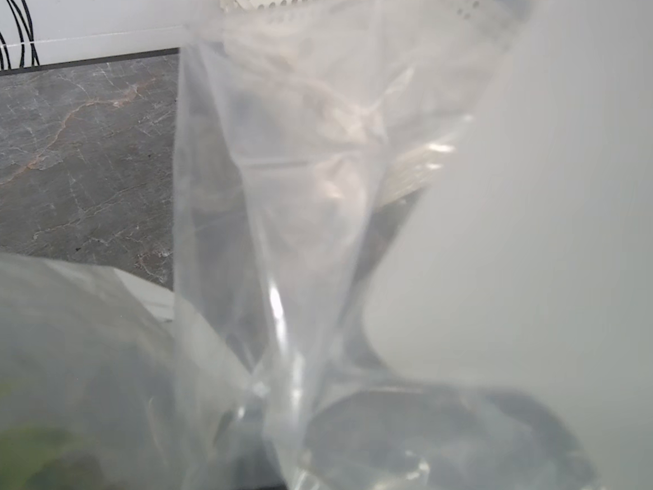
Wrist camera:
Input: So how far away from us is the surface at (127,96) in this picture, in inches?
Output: Estimated at 12.8in.
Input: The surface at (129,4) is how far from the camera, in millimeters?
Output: Approximately 344mm.
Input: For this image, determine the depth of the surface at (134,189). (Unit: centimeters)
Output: The surface at (134,189) sits about 28.1cm away.
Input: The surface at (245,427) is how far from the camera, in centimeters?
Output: Depth: 8.6cm.
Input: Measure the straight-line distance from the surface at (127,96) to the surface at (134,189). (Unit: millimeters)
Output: Estimated: 108mm.
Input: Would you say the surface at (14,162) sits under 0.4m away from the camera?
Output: yes
